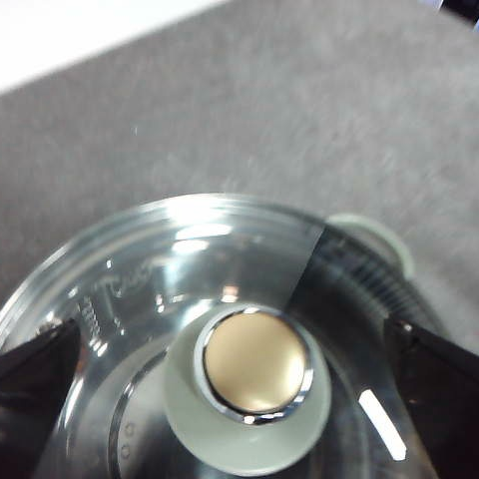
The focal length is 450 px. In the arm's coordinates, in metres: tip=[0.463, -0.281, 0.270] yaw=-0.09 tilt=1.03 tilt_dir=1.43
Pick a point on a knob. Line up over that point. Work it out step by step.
Knob: pixel (249, 384)
Spot straight below the gripper: (223, 388)
Error right in the picture ≈ 0.010 m
Error up in the picture ≈ 0.002 m
Picture right, in the arm's axes = (cos(yaw), sin(yaw)) = (cos(-0.09), sin(-0.09)) = (0.996, -0.090)
Picture up, in the arm's axes = (-sin(yaw), cos(yaw)) = (0.090, 0.996)
Move = error right * picture right + error up * picture up = 0.010 * (0.996, -0.090) + 0.002 * (0.090, 0.996) = (0.010, 0.001) m
New position = tip + move = (0.463, -0.281) + (0.010, 0.001) = (0.473, -0.280) m
Distance to move = sqrt(0.010^2 + 0.001^2) = 0.010 m
Lined up to begin with (within 0.02 m)? 0.010 < 0.02, so yes
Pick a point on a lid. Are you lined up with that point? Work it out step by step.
Lid: pixel (155, 269)
Spot straight below the gripper: (223, 388)
Error right in the picture ≈ -0.039 m
Error up in the picture ≈ 0.096 m
Picture right, in the arm's axes = (cos(yaw), sin(yaw)) = (cos(-0.09), sin(-0.09)) = (0.996, -0.090)
Picture up, in the arm's axes = (-sin(yaw), cos(yaw)) = (0.090, 0.996)
Move = error right * picture right + error up * picture up = -0.039 * (0.996, -0.090) + 0.096 * (0.090, 0.996) = (-0.030, 0.099) m
New position = tip + move = (0.463, -0.281) + (-0.030, 0.099) = (0.433, -0.182) m
Distance to move = sqrt((-0.030)^2 + 0.099^2) = 0.103 m
Lined up (within 0.02 m)? 0.103 >= 0.02, so no
